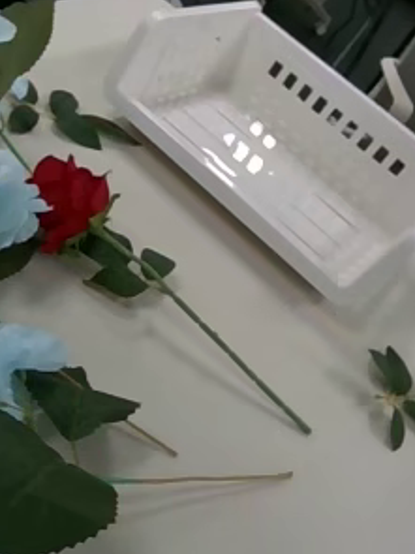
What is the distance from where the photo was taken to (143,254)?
0.664 metres

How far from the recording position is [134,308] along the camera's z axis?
0.625 meters

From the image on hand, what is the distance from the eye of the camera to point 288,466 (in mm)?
592

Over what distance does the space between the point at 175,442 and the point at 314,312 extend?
0.852 feet

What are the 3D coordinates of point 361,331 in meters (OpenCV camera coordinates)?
(0.156, 0.055, 0.780)

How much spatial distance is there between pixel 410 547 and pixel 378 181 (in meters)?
0.474

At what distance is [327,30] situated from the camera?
12.791 feet

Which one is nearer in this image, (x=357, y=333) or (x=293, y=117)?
(x=357, y=333)

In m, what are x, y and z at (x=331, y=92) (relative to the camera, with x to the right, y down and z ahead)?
(0.154, -0.232, 0.939)

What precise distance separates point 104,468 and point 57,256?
0.654ft

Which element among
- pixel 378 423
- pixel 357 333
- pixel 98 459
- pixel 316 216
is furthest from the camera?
pixel 316 216

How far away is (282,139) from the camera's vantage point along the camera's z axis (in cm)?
97.2

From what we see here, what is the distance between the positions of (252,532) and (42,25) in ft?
1.410

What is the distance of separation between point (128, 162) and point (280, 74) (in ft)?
0.958

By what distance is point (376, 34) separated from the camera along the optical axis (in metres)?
3.921

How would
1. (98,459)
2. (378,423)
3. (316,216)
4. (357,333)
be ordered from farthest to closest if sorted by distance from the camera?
1. (316,216)
2. (357,333)
3. (378,423)
4. (98,459)

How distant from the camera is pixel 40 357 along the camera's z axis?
1.414 ft

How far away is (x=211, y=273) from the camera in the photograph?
71.8cm

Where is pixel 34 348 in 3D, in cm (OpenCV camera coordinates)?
(-10.2, 4.2, 43.0)

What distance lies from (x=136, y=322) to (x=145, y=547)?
19.6cm

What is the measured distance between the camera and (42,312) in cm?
56.8

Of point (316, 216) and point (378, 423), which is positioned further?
point (316, 216)
